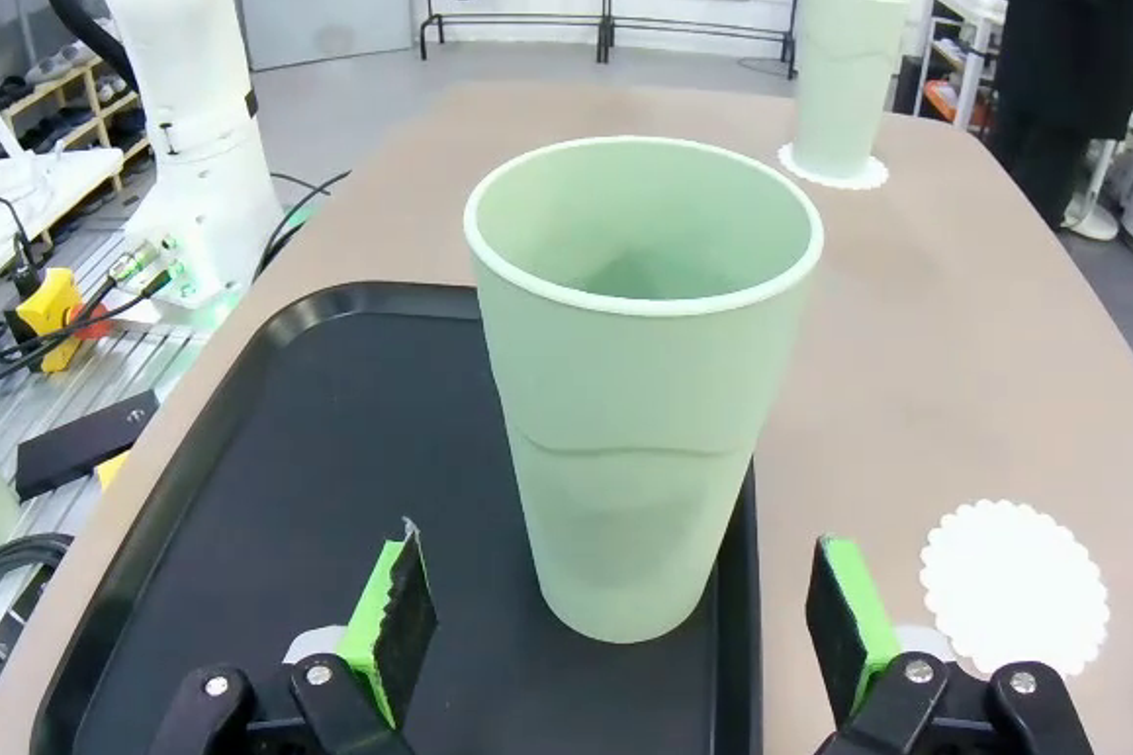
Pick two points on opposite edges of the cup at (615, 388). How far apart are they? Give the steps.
Real size ~ 7.2 cm
Edges: (503, 411), (789, 354)
Apparent size = sqrt((789 - 503)**2 + (411 - 354)**2) = 292 px
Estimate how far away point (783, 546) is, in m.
0.28
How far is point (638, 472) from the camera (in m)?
0.17
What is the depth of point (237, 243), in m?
0.61
